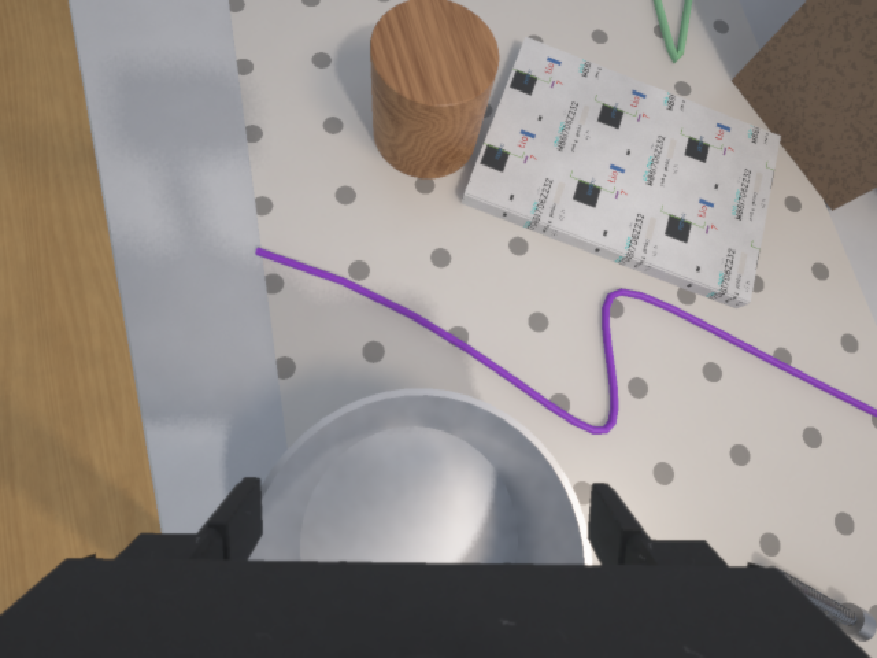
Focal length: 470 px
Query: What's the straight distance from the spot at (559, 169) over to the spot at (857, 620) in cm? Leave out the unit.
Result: 27.4
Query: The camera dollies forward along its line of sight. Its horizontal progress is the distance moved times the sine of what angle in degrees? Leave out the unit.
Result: 15
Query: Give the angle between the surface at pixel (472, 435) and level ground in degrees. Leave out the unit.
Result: 75
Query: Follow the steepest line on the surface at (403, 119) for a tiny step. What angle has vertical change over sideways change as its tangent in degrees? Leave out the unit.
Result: 90
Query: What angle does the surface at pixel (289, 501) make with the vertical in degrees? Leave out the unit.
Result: 12
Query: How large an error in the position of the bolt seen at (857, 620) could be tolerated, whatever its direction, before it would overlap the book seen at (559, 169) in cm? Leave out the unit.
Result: 13.6
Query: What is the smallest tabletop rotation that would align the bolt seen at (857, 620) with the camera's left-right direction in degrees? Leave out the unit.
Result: 30
